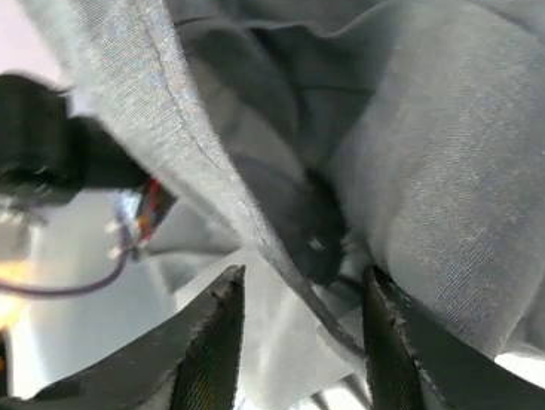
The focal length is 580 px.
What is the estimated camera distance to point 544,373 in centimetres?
22.0

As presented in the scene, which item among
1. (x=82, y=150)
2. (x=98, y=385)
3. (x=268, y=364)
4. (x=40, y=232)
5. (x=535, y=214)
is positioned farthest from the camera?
(x=40, y=232)

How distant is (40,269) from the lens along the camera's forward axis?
0.830m

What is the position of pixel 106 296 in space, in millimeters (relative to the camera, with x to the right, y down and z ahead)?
(-170, 94, 614)

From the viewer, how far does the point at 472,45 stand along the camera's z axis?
0.131m

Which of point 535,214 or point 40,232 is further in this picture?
point 40,232

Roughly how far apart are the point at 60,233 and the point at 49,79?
0.196 m

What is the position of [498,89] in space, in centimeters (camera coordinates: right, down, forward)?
(5.0, -2.6, 12.6)

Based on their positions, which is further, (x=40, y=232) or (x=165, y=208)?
(x=40, y=232)

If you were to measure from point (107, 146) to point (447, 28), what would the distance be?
1.226 feet

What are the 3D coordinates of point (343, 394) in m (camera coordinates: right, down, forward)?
(0.039, 0.102, 0.312)

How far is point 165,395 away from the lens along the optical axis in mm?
75

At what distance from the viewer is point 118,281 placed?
58.6 centimetres

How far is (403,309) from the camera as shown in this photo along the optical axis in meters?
0.111

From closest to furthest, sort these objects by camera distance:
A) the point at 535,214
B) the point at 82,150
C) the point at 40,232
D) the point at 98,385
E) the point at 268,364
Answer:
1. the point at 98,385
2. the point at 535,214
3. the point at 268,364
4. the point at 82,150
5. the point at 40,232

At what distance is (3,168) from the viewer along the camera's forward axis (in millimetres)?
408

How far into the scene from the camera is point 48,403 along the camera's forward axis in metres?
0.069

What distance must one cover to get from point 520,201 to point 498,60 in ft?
0.107

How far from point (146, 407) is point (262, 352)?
22.6cm

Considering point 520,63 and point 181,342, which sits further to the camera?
point 520,63

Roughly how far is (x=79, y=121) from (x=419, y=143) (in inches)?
14.74

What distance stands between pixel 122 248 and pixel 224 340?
18.31 inches

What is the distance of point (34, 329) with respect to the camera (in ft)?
2.818
